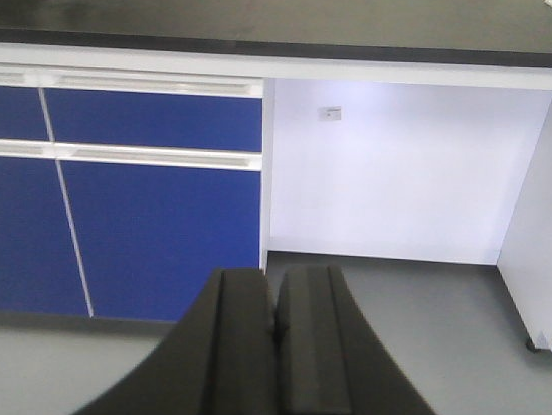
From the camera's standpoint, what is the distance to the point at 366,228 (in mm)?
1402

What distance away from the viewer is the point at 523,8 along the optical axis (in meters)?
1.02

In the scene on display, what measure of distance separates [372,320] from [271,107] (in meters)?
0.59

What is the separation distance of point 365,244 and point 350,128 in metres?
0.37

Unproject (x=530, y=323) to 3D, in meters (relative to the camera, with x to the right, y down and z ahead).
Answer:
(0.598, 0.272, 1.196)

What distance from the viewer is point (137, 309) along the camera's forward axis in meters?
1.16

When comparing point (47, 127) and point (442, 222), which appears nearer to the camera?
point (47, 127)

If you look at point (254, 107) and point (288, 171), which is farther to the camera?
point (288, 171)

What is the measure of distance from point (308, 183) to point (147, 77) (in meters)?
0.60

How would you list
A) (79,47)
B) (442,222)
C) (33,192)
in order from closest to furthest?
(79,47)
(33,192)
(442,222)

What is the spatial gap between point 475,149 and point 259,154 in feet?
2.06

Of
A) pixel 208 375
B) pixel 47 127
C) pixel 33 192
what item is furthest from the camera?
pixel 33 192

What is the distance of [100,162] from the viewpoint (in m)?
0.95

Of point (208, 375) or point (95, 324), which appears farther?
point (95, 324)

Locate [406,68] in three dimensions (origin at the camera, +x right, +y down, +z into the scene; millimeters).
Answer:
(209, -221, 782)

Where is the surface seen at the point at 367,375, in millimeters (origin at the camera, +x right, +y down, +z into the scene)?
(14, 26, 79)

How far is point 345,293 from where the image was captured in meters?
0.10

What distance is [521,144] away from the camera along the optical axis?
122.6 cm

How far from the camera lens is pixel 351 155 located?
1279mm

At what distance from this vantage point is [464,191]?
1312 mm

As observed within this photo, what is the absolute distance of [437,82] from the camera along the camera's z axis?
797 mm

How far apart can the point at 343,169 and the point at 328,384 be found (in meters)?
1.24

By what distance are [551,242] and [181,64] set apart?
891 mm
